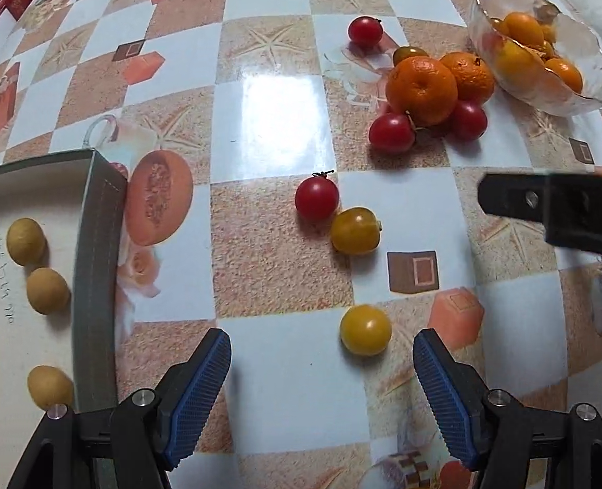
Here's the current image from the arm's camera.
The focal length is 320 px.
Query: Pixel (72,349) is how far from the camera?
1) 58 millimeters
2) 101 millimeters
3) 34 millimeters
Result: 2)
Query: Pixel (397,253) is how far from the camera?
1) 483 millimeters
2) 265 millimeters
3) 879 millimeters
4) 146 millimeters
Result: 4)
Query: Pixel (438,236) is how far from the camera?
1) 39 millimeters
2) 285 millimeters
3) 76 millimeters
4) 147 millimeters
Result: 4)
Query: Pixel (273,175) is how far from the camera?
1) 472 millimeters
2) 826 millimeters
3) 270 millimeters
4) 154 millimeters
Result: 4)
